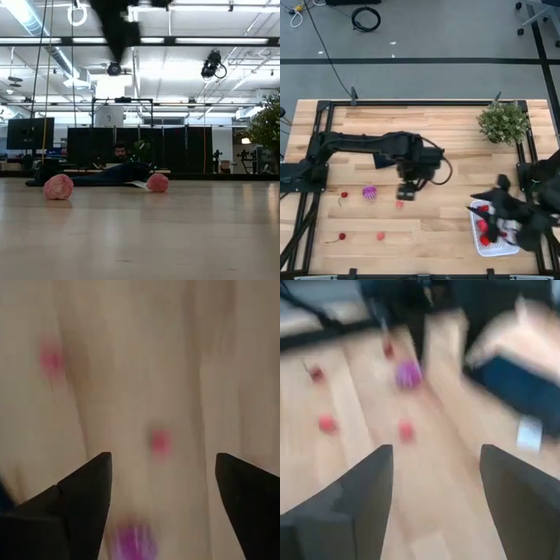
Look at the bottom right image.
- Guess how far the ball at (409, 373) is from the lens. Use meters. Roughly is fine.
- 0.53 meters
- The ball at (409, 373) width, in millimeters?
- 50 millimeters
